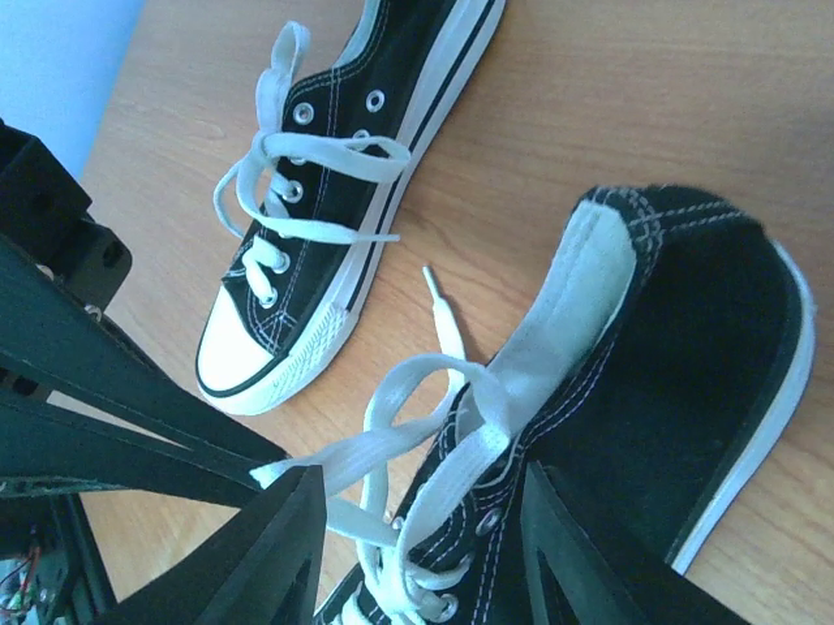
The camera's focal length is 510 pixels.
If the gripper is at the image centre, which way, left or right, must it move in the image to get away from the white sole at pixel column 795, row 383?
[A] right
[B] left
[B]
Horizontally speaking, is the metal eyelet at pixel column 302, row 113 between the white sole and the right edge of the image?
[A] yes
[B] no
[B]
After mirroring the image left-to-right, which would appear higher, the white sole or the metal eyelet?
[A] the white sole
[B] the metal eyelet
[B]
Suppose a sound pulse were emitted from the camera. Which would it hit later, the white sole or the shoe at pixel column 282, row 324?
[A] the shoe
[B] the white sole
[A]
